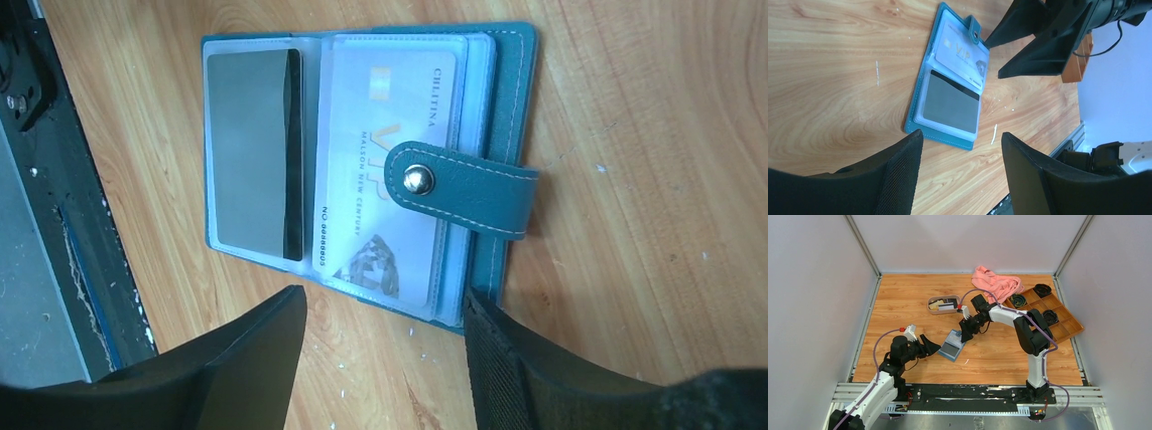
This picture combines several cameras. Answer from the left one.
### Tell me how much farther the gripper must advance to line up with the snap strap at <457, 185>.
1.2 cm

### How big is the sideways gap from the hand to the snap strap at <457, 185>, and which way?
2.4 cm to the right

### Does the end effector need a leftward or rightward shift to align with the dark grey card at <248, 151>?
Left

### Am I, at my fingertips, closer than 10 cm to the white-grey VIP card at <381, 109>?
Yes

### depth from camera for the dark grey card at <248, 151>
18.6 cm

